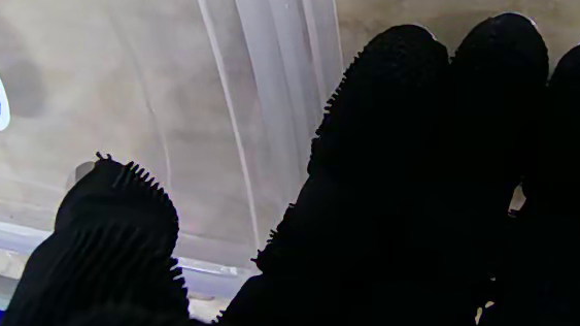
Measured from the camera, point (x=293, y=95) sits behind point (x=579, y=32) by 1.2 in.
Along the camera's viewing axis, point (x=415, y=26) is 4.1 in out.
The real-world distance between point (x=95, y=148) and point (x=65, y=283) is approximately 3.3 in.
